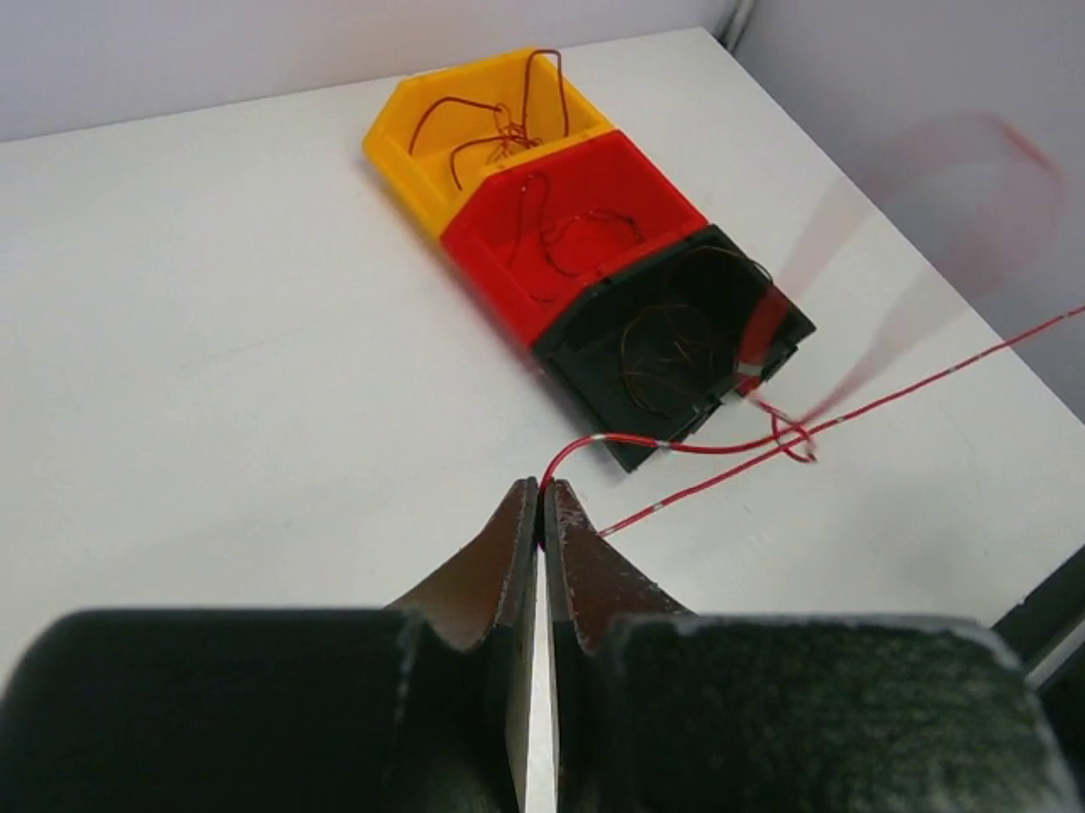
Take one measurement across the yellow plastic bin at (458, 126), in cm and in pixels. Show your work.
Real size ≈ 18.2 cm
Opposite edges: (387, 179), (560, 72)
Apparent size = √((560 - 387)² + (179 - 72)²) = 203 px
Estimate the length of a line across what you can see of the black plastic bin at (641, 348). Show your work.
Real size ≈ 11.7 cm
Opposite edges: (614, 275), (722, 396)
Apparent size = √((722 - 614)² + (396 - 275)²) = 162 px
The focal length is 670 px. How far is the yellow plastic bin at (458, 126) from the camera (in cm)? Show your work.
Distance from the camera = focal length × real size / apparent size = 670 × 18.2 / 203 = 60.1 cm
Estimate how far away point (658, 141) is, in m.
0.69
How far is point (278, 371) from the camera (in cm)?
47.8
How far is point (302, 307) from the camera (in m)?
0.51
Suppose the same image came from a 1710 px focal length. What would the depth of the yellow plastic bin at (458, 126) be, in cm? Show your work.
Distance from the camera = focal length × real size / apparent size = 1710 × 18.2 / 203 = 153.3 cm
